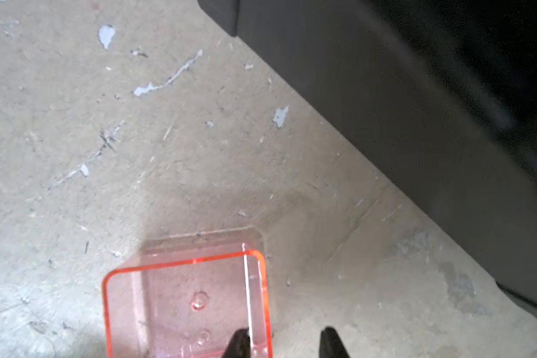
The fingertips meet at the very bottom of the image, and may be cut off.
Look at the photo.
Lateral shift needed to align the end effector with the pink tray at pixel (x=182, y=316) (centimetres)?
left by 4 centimeters
